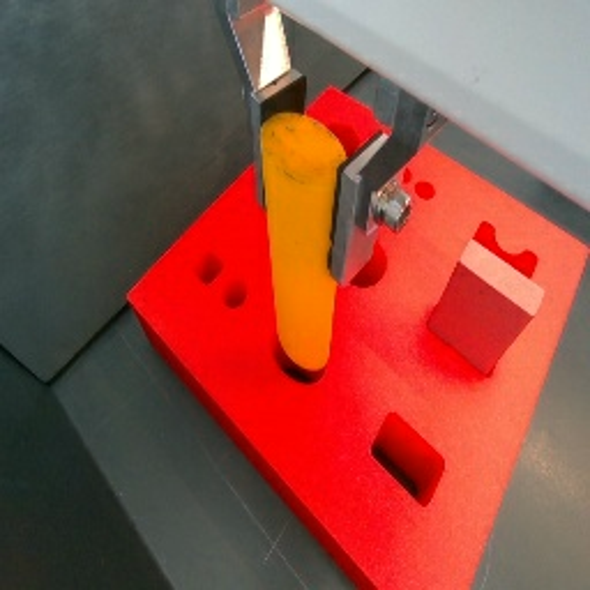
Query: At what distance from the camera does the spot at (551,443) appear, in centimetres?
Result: The spot at (551,443) sits about 25 centimetres away.
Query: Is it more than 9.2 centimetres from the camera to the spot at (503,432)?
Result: yes
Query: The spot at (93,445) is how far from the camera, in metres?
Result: Estimated at 0.25 metres.
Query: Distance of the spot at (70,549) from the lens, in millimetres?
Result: It's roughly 173 millimetres from the lens.
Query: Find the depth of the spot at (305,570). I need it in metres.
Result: The spot at (305,570) sits about 0.21 metres away.
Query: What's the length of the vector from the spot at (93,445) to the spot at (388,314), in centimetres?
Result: Approximately 21 centimetres.
